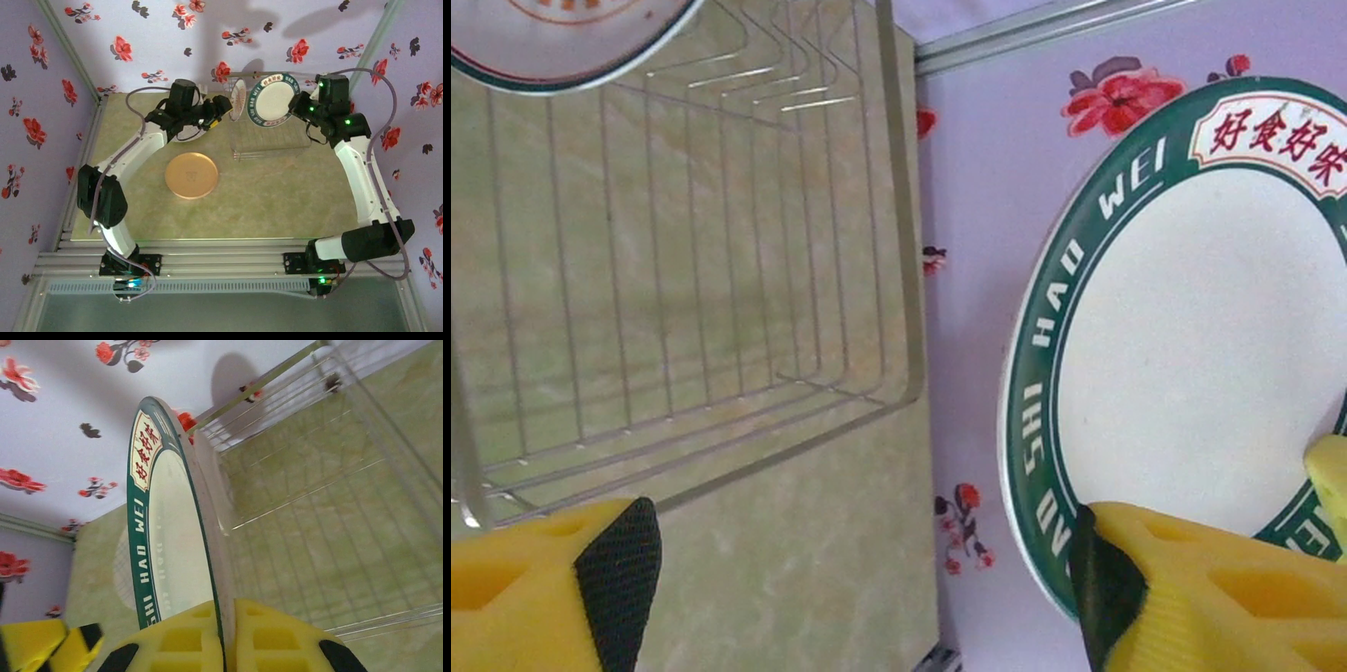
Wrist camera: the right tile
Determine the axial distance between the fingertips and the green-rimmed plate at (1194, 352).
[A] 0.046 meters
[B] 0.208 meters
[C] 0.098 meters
[C] 0.098 meters
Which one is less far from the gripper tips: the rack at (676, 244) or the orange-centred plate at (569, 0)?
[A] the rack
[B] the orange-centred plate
[B] the orange-centred plate
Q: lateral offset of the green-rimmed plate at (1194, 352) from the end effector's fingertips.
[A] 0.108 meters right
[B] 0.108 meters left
[A] 0.108 meters right
